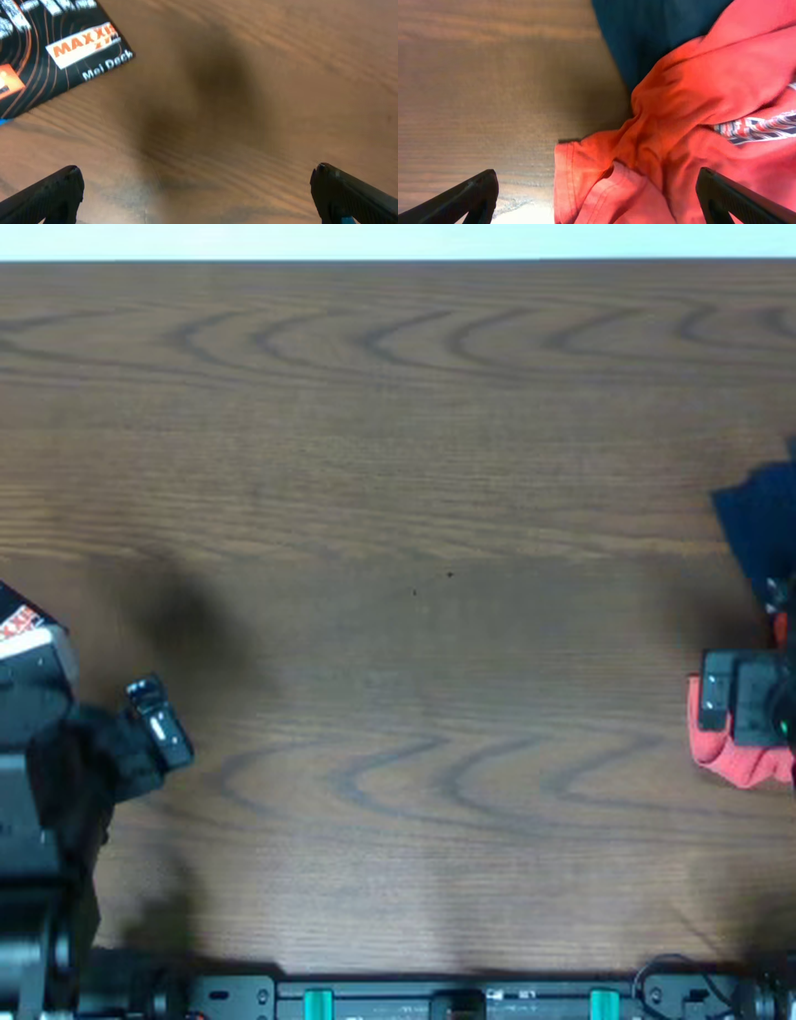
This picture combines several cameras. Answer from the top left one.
side shift to align with the black printed tee located at <17, 24> (inches; count right as positive): -7.2
camera depth of the black printed tee located at <17, 24> (inches): 9.6
the black printed tee located at <17, 24> up/down from approach axis (gripper frame) (inches; positive means up): 1.0
